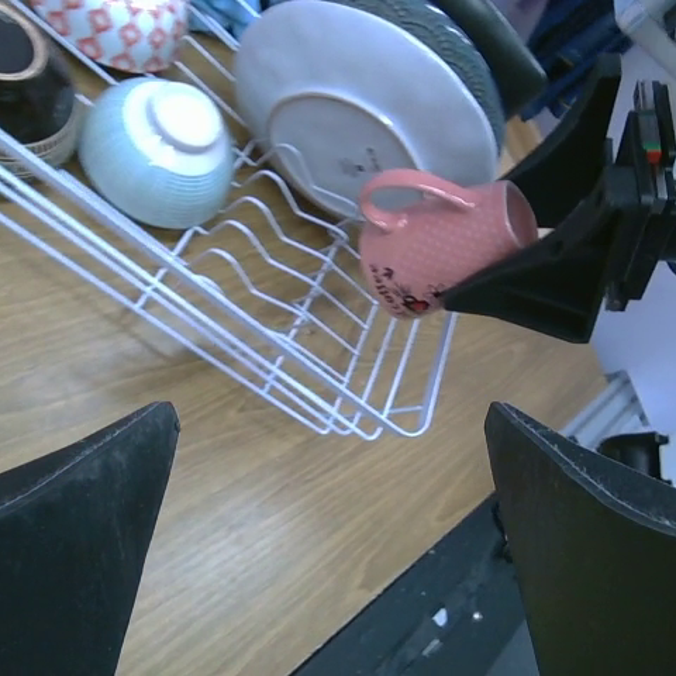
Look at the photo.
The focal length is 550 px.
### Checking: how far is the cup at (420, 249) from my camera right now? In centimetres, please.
30.3 cm.

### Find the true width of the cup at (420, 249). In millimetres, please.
88 mm, roughly.

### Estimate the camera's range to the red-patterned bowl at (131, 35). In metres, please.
0.389 m.

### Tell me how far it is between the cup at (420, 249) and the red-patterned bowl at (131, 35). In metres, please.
Roughly 0.272 m in a straight line.

